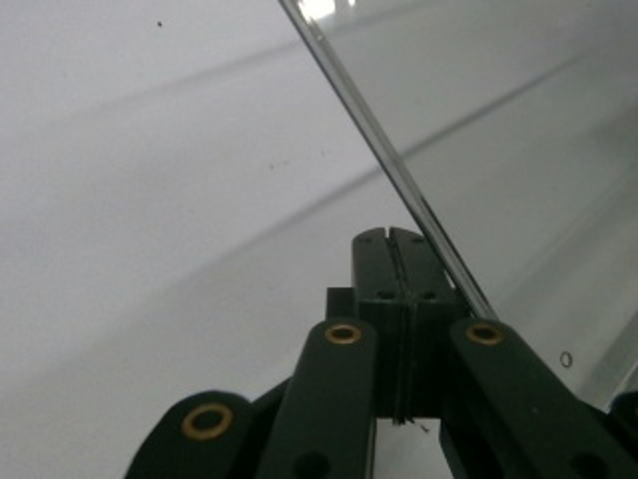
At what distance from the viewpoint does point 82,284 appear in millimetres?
132

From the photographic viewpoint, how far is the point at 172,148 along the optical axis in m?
0.17

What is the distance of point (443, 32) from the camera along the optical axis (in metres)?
0.23

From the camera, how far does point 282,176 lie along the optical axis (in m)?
0.16

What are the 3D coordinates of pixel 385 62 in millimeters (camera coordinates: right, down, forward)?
(33, -87, 212)

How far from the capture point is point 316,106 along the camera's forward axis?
188 millimetres

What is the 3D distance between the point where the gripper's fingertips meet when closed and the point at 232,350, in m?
0.05

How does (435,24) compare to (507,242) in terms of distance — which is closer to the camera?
(507,242)

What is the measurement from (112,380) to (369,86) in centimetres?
15.7

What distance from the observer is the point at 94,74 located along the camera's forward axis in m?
0.18

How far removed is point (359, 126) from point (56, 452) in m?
0.15

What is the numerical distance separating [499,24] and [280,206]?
7.49 inches

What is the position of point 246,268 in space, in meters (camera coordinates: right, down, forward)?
(-0.023, 0.009, 0.142)

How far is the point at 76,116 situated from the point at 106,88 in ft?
0.06

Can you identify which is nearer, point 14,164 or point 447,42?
point 14,164

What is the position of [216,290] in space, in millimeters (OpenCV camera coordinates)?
(-32, 16, 136)

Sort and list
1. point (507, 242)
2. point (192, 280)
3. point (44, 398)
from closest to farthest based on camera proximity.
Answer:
point (44, 398), point (192, 280), point (507, 242)

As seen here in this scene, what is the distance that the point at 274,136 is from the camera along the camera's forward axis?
17.5cm

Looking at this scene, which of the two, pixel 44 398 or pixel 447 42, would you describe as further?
pixel 447 42

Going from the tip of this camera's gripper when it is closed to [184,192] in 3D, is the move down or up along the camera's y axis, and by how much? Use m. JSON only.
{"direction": "up", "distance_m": 0.024}

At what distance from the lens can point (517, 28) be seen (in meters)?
0.25

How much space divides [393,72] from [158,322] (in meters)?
0.16

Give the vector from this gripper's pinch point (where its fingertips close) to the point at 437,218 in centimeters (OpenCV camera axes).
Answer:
(2.9, -1.6, 5.1)

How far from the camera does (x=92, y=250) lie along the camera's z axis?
0.453 feet

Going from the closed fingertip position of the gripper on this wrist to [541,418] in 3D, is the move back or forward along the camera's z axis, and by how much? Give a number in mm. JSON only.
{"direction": "back", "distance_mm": 64}

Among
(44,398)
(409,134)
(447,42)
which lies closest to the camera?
(44,398)

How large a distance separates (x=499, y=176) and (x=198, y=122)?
0.13 metres
